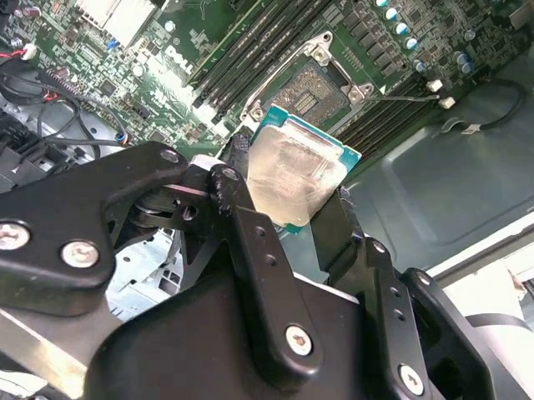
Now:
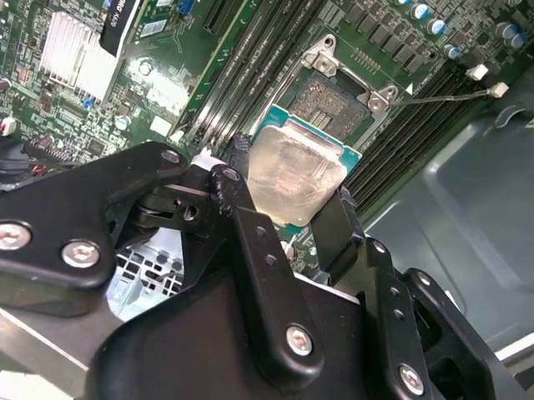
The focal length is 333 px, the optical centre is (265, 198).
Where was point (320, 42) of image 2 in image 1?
[320, 36]
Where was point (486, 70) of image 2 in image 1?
[441, 85]
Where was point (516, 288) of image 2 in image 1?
[432, 243]
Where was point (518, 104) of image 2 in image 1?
[459, 117]
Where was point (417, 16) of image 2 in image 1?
[397, 31]
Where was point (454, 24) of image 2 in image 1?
[423, 44]
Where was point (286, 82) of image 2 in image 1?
[286, 64]
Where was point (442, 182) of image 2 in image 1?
[396, 171]
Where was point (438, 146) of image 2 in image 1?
[397, 141]
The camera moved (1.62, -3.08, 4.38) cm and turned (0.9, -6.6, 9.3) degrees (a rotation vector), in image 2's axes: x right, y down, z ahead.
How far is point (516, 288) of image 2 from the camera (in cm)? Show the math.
In image 1: (432, 243)
Lens distortion: small
Without the rotation = (432, 243) rotated by (-0.9, 6.6, -9.3) degrees = (489, 219)
Parallax in y = 219 − 288 = -69 px
Pixels from centre = 219 − 198 = 21 px
Depth = (focal length × move down − pixels from centre × move ahead) / parallax = (333 × (-3.08) − 21 × 4.38) / (-69) = (-1025.64 − 91.98) / (-69) = -1117.62 / (-69) = 16.2 cm
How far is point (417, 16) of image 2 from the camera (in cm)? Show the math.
In image 1: (397, 31)
Lens distortion: small
Without the rotation = (397, 31) rotated by (-0.9, 6.6, -9.3) degrees = (412, 6)
Parallax in y = 6 − 16 = -10 px
Pixels from centre = 6 − 198 = -192 px
Depth = (focal length × move down − pixels from centre × move ahead) / parallax = (333 × (-3.08) − (-192) × 4.38) / (-10) = (-1025.64 − (-840.96)) / (-10) = -184.68 / (-10) = 18.5 cm
